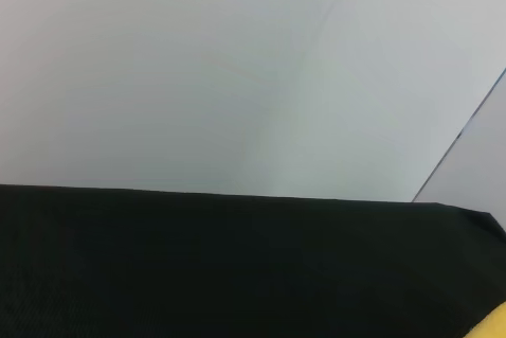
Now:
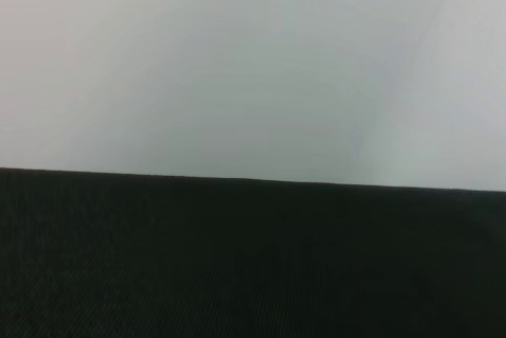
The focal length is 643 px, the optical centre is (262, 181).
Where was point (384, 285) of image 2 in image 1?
[260, 297]
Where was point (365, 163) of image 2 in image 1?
[249, 173]
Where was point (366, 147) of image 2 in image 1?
[250, 158]
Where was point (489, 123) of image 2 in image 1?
[366, 136]
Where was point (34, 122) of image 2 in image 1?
out of view
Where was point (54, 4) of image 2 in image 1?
out of view
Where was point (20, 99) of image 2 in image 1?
out of view
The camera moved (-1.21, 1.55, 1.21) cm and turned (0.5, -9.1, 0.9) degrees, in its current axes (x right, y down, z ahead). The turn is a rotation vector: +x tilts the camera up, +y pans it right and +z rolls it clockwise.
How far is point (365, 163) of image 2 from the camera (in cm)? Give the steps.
In image 1: (249, 173)
Lens distortion: small
With the camera's turn undone = (249, 173) rotated by (-0.5, 9.1, -0.9) degrees = (352, 178)
Shift in y = 178 − 163 = 15 px
Pixels from centre = 178 − 181 = -3 px
Depth = (focal length × move down − pixels from centre × move ahead) / shift = (643 × 1.55 − (-3) × 1.21) / 15 = (996.65 − (-3.63)) / 15 = 1000.28 / 15 = 66.7 cm
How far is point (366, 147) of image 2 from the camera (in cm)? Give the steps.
In image 1: (250, 158)
Lens distortion: small
With the camera's turn undone = (250, 158) rotated by (-0.5, 9.1, -0.9) degrees = (352, 163)
Shift in y = 163 − 147 = 16 px
Pixels from centre = 163 − 181 = -18 px
Depth = (focal length × move down − pixels from centre × move ahead) / shift = (643 × 1.55 − (-18) × 1.21) / 16 = (996.65 − (-21.78)) / 16 = 1018.43 / 16 = 63.7 cm
